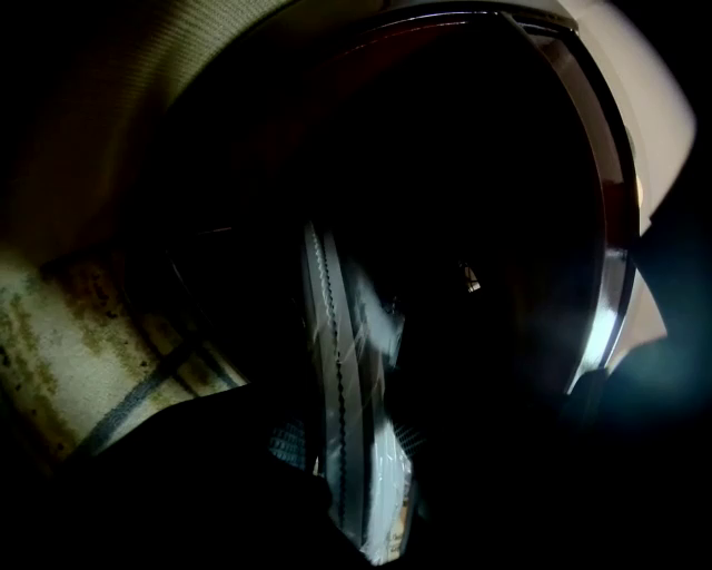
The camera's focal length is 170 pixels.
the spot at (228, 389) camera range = 14 centimetres
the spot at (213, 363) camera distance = 14 centimetres
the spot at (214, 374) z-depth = 14 centimetres
